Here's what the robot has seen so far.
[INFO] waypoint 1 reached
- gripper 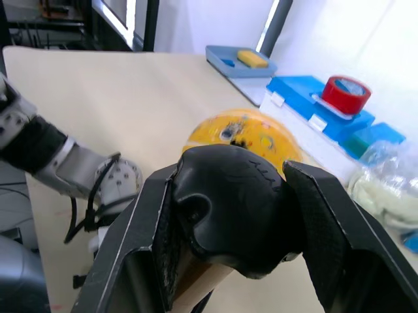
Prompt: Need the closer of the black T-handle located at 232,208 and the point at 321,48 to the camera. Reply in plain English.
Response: Closer: the black T-handle located at 232,208

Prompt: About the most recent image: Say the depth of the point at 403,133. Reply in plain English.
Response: Estimated at 68.5 centimetres.

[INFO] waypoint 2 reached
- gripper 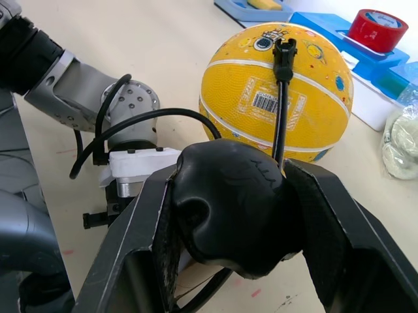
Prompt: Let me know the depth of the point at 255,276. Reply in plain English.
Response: Depth: 7.1 centimetres.

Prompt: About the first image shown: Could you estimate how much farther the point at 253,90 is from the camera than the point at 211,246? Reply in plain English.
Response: It's 67.0 centimetres farther away.

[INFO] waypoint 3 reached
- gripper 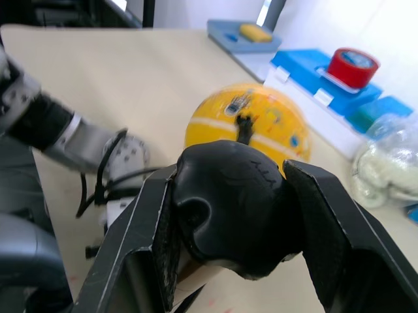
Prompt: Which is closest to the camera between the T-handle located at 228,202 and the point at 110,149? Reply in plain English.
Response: The closer one is the T-handle located at 228,202.

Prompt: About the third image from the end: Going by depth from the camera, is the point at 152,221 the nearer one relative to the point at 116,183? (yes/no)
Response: Yes

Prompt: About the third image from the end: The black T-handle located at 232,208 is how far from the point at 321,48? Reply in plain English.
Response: Estimated: 91.9 centimetres.

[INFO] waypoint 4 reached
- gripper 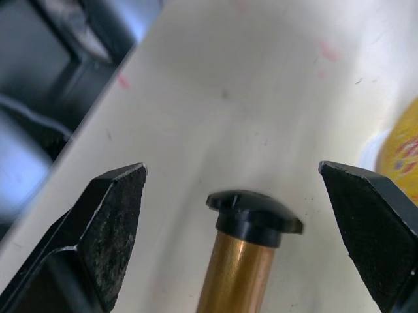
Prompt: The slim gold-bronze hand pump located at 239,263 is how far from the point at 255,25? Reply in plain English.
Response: My estimate is 17.2 centimetres.

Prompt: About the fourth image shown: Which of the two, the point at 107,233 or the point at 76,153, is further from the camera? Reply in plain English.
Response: The farther one is the point at 76,153.

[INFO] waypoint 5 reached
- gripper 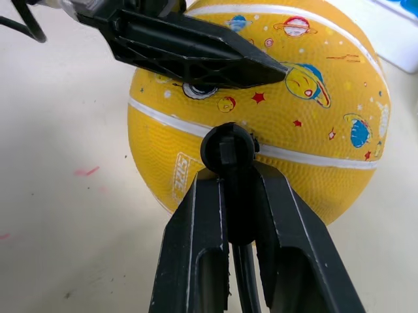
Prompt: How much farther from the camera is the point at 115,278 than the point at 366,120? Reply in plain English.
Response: 9.7 centimetres, approximately.

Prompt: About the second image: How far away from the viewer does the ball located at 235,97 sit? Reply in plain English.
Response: The ball located at 235,97 sits about 22.4 centimetres away.

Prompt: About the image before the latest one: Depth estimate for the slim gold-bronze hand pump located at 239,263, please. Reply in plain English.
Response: 11.5 centimetres from the camera.

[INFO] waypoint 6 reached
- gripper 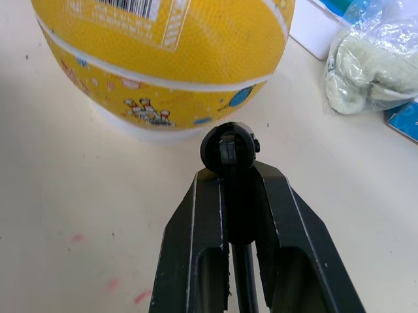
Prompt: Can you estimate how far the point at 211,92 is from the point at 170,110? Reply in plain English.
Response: About 2.7 centimetres, straight-line.

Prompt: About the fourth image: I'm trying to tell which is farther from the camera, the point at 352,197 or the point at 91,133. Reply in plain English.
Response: That would be the point at 91,133.

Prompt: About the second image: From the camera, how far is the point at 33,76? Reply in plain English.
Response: 21.0 centimetres, roughly.

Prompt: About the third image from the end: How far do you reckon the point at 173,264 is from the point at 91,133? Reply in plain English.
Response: 9.1 centimetres

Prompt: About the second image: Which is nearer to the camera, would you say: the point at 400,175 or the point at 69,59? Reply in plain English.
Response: The closer one is the point at 69,59.

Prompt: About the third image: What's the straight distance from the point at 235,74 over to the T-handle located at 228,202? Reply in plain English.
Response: Just about 63.4 centimetres.

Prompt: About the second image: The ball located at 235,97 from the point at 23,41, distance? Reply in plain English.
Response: Estimated: 17.7 centimetres.

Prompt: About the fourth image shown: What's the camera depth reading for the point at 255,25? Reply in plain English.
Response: Its depth is about 19.7 centimetres.

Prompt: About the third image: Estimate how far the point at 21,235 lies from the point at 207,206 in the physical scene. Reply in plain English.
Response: About 48.1 centimetres.

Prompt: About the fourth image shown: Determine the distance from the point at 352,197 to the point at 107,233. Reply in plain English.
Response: 7.3 centimetres or so.

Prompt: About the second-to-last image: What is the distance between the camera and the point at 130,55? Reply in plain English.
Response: The depth is 11.2 centimetres.

